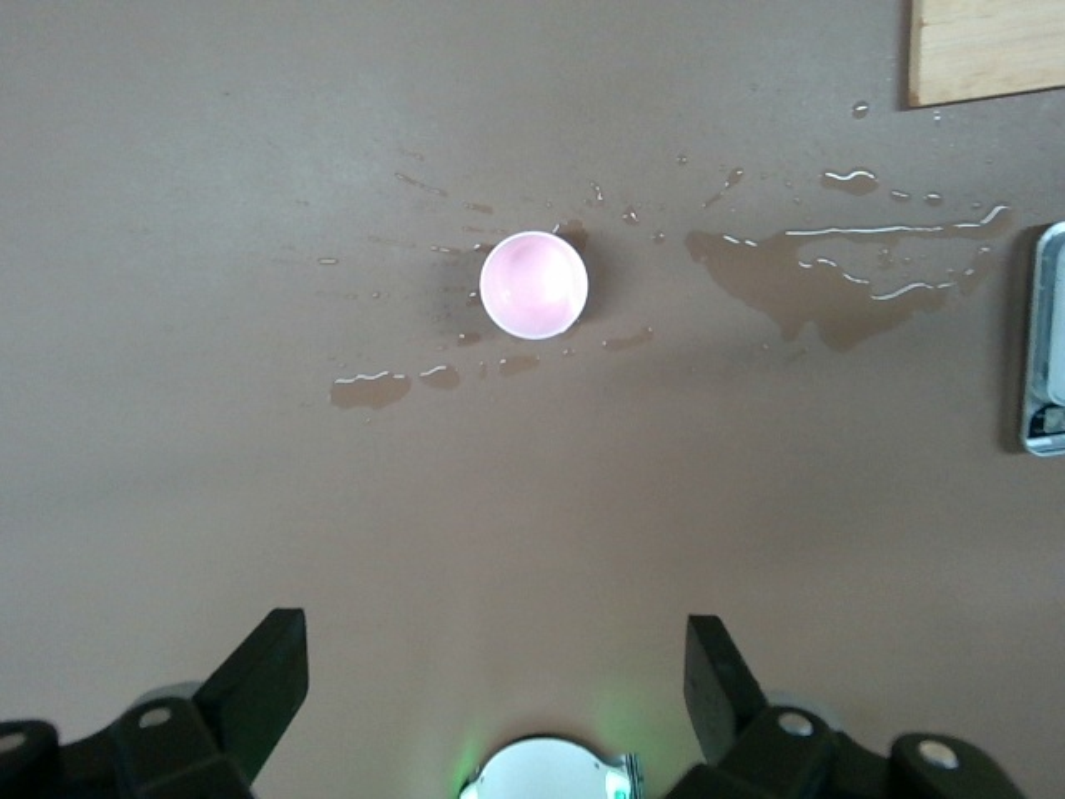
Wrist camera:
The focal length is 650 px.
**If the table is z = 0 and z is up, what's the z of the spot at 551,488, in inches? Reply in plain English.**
Its height is 0.0in.

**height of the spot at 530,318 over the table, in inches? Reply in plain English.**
It's 2.3in up.

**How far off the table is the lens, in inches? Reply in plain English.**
It's 21.6in up.

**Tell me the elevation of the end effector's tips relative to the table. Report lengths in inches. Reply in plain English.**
The tips are 16.2in up.

